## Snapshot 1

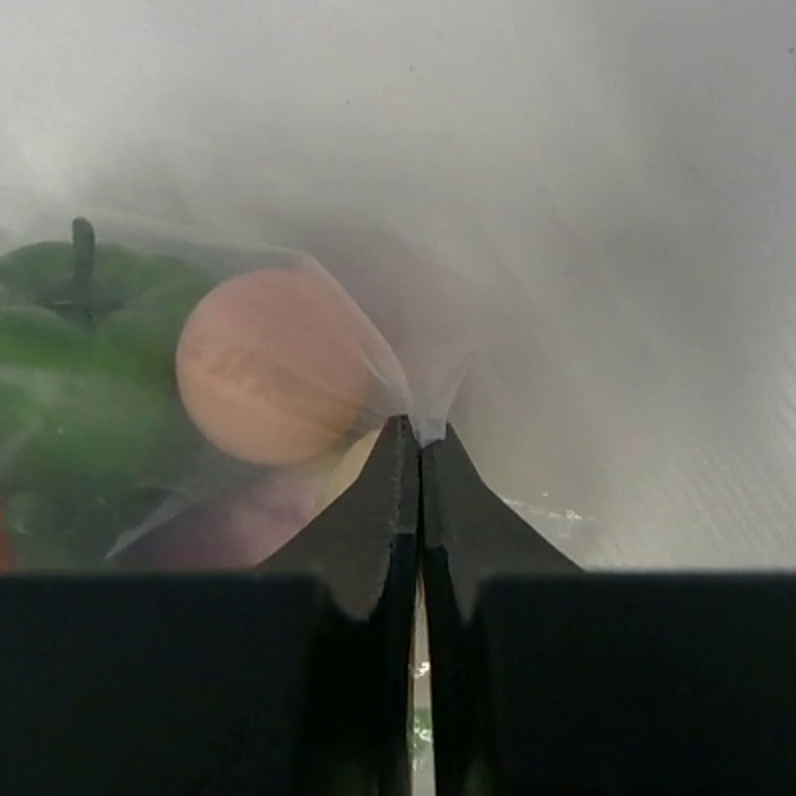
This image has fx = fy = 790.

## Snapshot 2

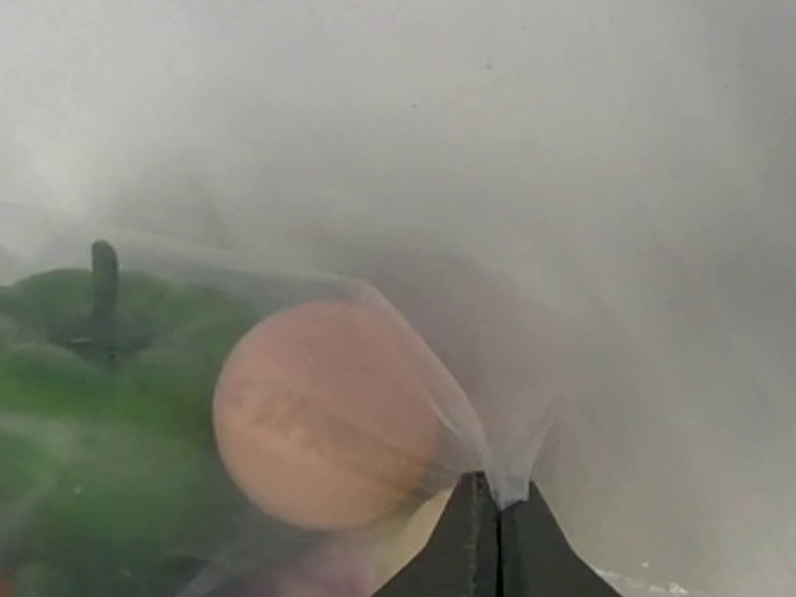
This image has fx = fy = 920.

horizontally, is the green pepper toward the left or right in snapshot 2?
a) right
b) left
b
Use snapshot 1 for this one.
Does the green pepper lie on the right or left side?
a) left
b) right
a
